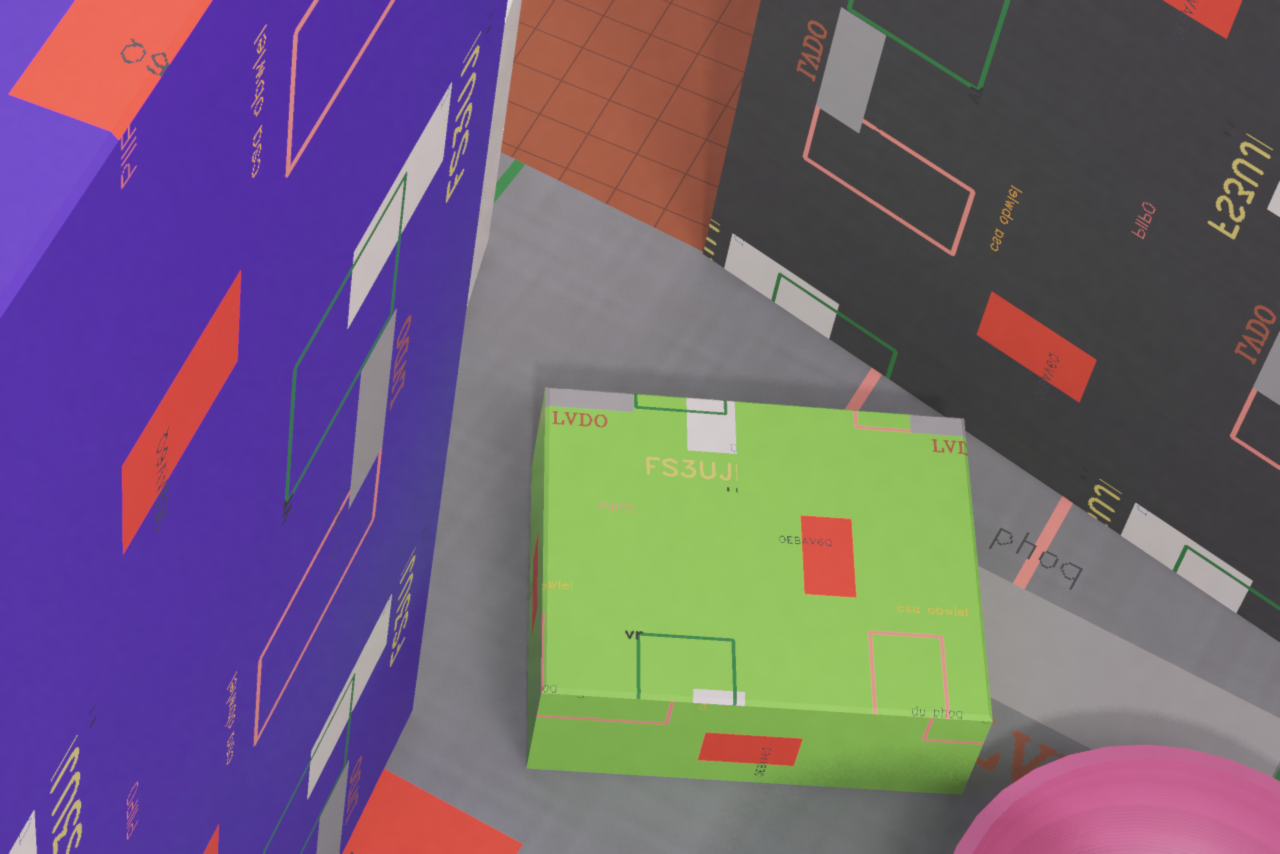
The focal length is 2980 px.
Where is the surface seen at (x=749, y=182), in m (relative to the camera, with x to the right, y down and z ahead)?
(0.022, -0.050, 0.612)

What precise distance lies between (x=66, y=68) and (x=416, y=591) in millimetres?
250

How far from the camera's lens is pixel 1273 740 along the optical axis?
1.903ft

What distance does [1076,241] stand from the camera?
22.10 inches

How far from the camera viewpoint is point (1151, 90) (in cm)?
52.6

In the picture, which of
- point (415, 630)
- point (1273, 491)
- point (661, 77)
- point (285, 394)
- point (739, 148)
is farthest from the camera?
point (661, 77)

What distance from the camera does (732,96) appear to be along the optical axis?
0.668 metres

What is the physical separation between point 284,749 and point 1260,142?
0.201m

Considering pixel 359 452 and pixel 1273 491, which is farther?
pixel 1273 491

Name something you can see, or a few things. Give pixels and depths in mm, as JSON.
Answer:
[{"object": "box", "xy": [754, 594], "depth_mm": 551}]

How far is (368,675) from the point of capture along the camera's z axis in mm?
497

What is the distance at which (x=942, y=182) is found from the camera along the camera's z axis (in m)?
0.575

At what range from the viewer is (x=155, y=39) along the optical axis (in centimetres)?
27.5

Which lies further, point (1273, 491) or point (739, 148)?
point (739, 148)

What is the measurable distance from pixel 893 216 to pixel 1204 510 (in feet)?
0.276

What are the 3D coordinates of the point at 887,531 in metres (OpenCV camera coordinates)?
(0.047, 0.020, 0.563)

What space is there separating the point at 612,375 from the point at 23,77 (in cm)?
34.8

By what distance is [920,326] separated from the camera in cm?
60.5
